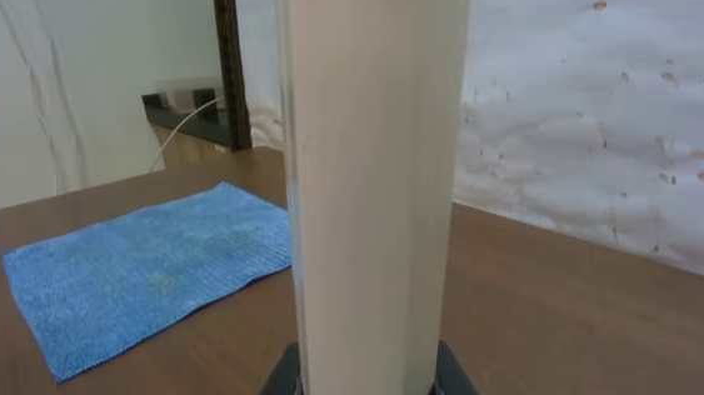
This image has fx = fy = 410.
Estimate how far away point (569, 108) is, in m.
0.443
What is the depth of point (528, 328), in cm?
34.2
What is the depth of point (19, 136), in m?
1.222
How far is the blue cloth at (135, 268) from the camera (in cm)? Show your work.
True size ≈ 30.2 cm
Endpoints: (26, 321), (270, 203)
Apparent size = √((270 - 26)² + (321 - 203)²) = 271 px
Distance = focal length · true size / apparent size = 410 · 30.2 / 271 = 45.7 cm
